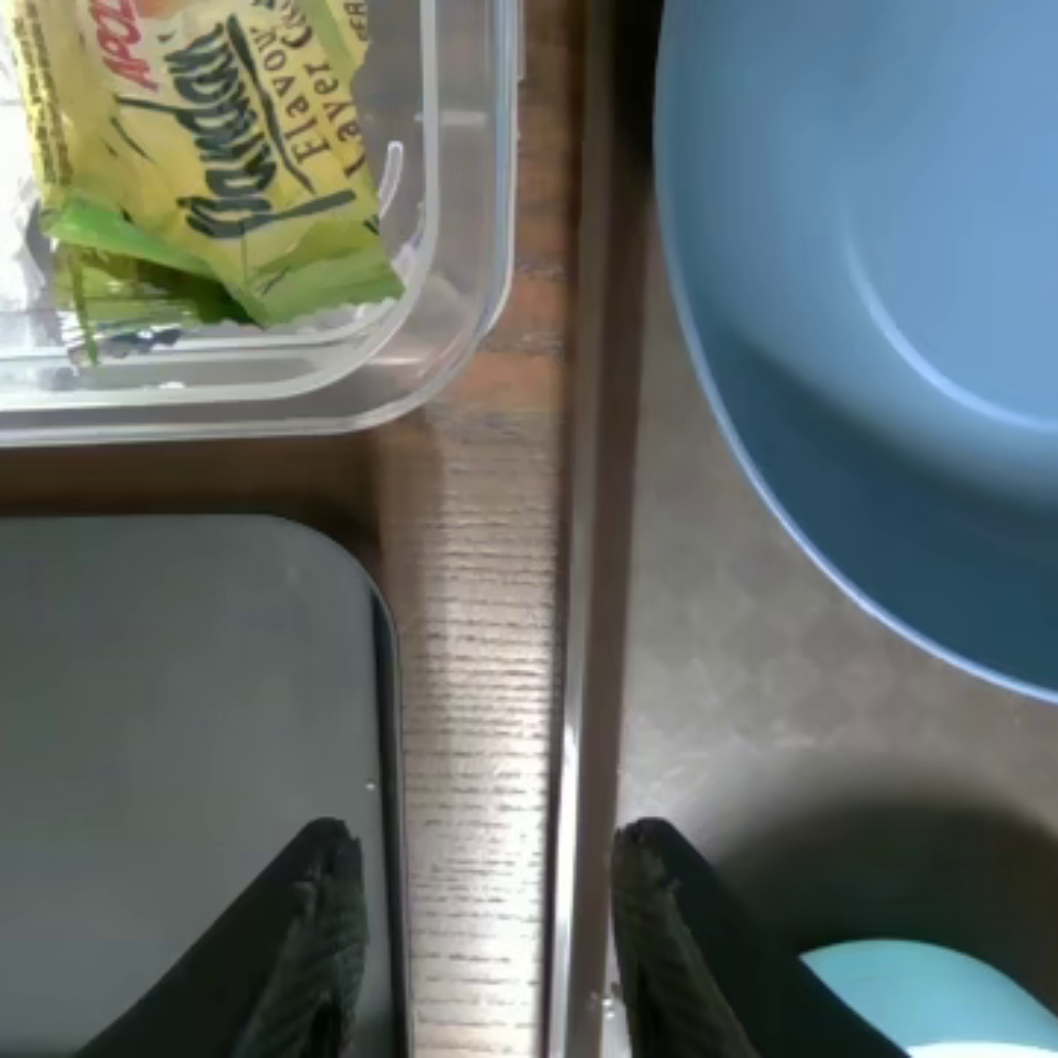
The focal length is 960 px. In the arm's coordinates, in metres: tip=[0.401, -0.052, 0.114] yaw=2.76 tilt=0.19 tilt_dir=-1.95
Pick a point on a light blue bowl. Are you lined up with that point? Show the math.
Light blue bowl: at (1038, 216)
Going straight down, the gripper lands at: (477, 541)
Error right in the image: about 0.112 m
Error up in the image: about 0.071 m
Image right, in the arm's axes = (cos(yaw), sin(yaw)) = (cos(2.76), sin(2.76)) = (-0.928, 0.372)
Image up, in the arm's axes = (-sin(yaw), cos(yaw)) = (-0.372, -0.928)
Move = error right * image right + error up * image up = 0.112 * (-0.928, 0.372) + 0.071 * (-0.372, -0.928) = (-0.130, -0.024) m
New position = tip + move = (0.401, -0.052) + (-0.130, -0.024) = (0.271, -0.076) m
Distance to move = sqrt((-0.130)^2 + (-0.024)^2) = 0.132 m
Lined up (within 0.02 m)? 0.132 >= 0.02, so no
